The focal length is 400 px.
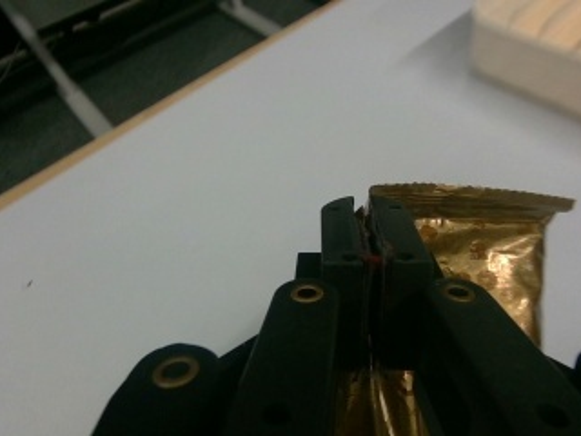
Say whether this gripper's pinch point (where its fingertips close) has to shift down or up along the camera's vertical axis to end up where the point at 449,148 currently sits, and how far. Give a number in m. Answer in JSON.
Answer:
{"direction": "up", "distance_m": 0.059}

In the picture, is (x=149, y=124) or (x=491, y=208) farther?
(x=149, y=124)

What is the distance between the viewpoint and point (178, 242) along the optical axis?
0.27 metres

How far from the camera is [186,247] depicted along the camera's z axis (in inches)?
10.46

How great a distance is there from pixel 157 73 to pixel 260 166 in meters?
1.48

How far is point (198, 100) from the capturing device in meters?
0.36

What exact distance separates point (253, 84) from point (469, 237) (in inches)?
11.59

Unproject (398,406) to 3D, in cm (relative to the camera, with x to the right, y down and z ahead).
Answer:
(2.4, 4.2, 8.5)

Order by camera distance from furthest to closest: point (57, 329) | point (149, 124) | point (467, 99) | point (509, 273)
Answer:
1. point (149, 124)
2. point (467, 99)
3. point (57, 329)
4. point (509, 273)

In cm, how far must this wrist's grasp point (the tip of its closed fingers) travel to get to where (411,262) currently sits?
3.7

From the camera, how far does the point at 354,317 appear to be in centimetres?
8.0

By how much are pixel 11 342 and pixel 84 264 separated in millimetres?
58

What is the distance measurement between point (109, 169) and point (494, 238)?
0.972ft

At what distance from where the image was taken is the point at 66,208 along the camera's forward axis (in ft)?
1.00

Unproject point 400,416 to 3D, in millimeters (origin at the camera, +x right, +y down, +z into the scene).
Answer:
(24, 44, 85)

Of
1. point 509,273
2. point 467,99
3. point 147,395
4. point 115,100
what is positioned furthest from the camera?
point 115,100

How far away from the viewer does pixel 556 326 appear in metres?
0.20

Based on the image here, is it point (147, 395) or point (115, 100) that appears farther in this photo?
point (115, 100)

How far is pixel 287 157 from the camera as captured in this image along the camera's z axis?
300 millimetres

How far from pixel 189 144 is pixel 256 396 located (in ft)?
0.97

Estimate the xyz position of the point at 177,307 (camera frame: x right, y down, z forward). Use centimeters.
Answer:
(-6.7, 5.4, 24.1)

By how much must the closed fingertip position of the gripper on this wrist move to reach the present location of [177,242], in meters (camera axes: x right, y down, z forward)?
(-0.094, 0.009, 0.157)

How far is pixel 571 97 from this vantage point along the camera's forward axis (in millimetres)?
264

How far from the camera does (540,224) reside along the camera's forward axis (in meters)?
0.10

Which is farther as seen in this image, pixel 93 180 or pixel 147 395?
pixel 93 180

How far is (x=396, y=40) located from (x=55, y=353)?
36.6cm

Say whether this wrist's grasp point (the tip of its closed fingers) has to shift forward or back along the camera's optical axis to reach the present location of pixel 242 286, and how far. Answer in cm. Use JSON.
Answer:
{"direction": "forward", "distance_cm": 13.0}
